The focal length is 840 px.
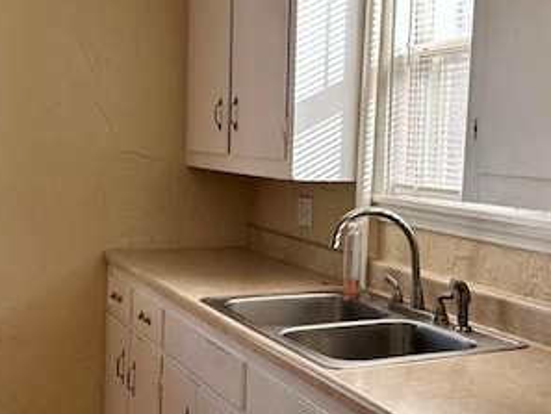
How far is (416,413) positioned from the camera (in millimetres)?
1440

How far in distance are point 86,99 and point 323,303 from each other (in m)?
1.46

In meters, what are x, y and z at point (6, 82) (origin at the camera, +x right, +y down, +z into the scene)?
(-1.03, -0.48, 3.33)

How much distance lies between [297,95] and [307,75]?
71 millimetres

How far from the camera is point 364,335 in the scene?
2.27m

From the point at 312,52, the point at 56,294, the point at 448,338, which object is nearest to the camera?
the point at 448,338

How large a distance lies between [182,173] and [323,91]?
44.8 inches

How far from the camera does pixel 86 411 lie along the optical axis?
357cm

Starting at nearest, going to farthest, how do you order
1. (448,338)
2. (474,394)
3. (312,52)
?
(474,394) < (448,338) < (312,52)

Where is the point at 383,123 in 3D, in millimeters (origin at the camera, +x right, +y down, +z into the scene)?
(350, -270, 2683)

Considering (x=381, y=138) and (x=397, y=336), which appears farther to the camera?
(x=381, y=138)

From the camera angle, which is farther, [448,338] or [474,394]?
[448,338]

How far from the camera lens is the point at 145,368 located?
2955 mm

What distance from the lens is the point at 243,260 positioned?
330 cm

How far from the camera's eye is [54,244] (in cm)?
346

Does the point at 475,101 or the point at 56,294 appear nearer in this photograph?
the point at 475,101

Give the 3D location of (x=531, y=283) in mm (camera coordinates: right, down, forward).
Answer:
(633, 188, 2022)

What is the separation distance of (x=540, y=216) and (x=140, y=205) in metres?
1.97

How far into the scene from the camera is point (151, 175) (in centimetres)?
357

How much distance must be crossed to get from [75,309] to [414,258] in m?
1.77

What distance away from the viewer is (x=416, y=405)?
58.4 inches

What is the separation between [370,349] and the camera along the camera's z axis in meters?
2.27

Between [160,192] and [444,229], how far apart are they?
1568mm
